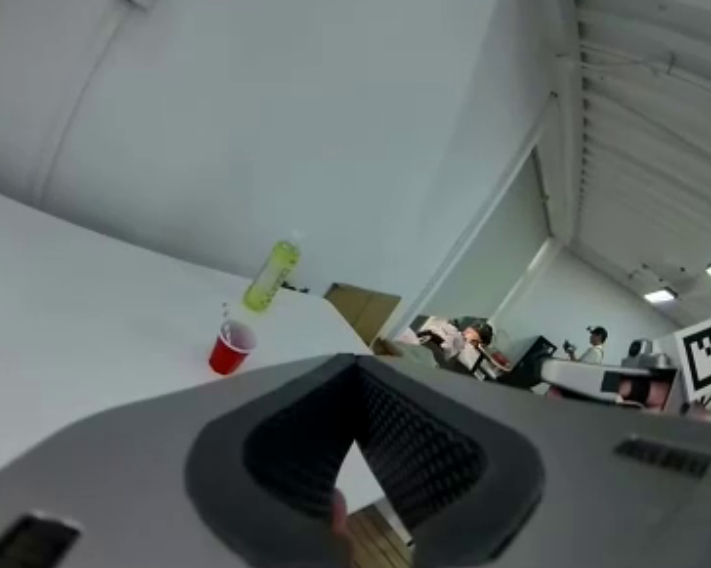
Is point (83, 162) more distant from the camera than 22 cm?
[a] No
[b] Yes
[b]
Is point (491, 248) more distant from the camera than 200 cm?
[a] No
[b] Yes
[b]
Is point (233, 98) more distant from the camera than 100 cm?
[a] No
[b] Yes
[a]
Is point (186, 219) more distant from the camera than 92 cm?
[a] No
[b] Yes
[a]
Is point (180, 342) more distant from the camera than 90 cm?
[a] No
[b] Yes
[a]
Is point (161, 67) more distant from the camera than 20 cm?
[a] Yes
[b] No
[a]
